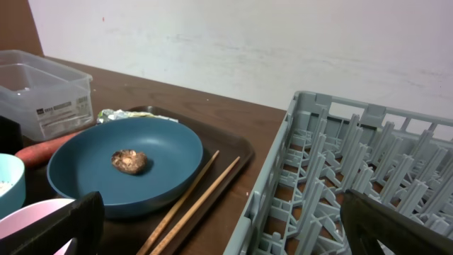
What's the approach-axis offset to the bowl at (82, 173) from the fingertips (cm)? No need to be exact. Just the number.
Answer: 20
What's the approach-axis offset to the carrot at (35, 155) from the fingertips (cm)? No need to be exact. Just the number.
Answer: 22
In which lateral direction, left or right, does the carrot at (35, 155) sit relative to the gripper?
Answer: left
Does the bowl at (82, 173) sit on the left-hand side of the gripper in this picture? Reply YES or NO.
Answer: YES
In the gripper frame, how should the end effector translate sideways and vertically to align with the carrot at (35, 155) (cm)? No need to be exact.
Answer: 29 left, 11 down
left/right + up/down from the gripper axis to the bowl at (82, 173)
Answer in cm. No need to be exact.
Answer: 21 left, 13 down
